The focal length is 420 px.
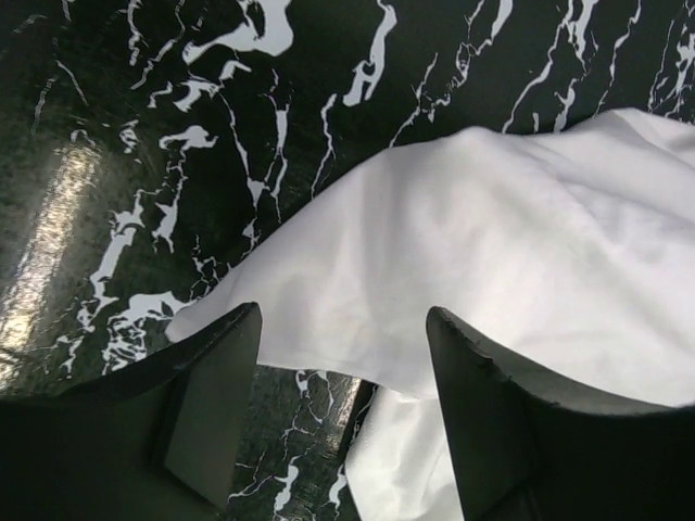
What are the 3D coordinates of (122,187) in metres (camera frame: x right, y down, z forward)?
(-0.096, -0.033, 0.178)

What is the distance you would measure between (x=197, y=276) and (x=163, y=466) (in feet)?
0.434

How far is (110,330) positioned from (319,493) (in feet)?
0.497

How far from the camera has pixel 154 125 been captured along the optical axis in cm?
17.8

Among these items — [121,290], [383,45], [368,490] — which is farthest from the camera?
[368,490]

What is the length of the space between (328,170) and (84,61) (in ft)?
0.359

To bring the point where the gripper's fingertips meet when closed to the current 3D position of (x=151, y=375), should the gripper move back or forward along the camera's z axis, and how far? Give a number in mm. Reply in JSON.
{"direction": "back", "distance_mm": 66}

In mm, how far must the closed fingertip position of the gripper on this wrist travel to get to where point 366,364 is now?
71

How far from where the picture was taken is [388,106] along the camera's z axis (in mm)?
215

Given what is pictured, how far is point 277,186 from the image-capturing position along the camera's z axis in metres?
0.202

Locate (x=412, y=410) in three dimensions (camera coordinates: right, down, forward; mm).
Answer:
(38, 89, 256)

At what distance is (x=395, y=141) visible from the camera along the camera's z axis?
22.0 cm

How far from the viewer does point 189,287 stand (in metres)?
0.196

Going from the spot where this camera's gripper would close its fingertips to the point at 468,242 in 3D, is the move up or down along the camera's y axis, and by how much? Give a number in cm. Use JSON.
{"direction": "up", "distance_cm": 3.0}

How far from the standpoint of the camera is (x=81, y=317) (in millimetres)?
182

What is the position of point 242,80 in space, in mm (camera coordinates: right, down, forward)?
(-47, -82, 187)

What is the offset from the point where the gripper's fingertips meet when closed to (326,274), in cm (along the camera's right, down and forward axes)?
(-0.9, -1.5, 5.0)

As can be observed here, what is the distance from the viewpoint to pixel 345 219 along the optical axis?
0.202 meters

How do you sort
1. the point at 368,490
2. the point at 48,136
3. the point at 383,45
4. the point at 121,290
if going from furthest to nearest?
1. the point at 368,490
2. the point at 383,45
3. the point at 121,290
4. the point at 48,136

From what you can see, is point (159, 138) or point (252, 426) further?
point (252, 426)

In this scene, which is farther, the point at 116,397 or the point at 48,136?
the point at 48,136

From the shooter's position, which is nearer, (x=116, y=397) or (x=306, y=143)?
(x=116, y=397)

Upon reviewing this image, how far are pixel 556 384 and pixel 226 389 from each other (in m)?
0.079

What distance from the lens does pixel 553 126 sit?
0.842ft

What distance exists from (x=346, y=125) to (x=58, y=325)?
0.158 meters

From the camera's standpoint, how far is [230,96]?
186 millimetres

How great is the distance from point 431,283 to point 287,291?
0.225 ft
